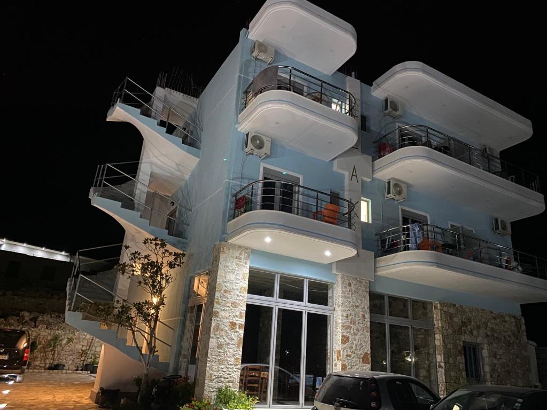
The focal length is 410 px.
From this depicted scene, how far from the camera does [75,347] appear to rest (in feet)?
63.8

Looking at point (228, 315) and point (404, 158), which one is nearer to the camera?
point (228, 315)

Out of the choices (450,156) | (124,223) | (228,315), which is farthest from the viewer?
(450,156)

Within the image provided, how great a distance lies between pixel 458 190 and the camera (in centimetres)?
1383

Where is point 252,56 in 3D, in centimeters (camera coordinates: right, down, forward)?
(-61, -444, 1217)

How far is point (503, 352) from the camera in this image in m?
13.8

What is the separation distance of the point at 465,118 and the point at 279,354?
36.7 feet

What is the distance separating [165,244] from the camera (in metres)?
10.9

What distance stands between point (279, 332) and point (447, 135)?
8.26 m

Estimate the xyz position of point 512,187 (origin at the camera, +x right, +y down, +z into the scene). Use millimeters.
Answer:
(8282, -603, 14156)

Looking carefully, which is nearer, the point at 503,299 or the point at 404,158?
the point at 404,158

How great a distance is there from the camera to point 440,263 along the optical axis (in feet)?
36.7

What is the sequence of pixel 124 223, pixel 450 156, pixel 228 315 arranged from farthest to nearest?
pixel 450 156
pixel 124 223
pixel 228 315

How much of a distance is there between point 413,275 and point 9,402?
1097 centimetres

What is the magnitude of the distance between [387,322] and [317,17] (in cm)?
905

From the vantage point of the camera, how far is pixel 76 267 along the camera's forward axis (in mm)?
11625

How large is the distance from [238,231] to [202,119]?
20.5ft

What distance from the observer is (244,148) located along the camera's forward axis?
1105 cm

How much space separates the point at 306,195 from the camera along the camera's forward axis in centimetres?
1087

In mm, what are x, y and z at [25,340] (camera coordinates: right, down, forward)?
(-7217, 3963, 11883)

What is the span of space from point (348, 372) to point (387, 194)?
7.58 m

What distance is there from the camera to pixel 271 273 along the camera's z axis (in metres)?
10.6
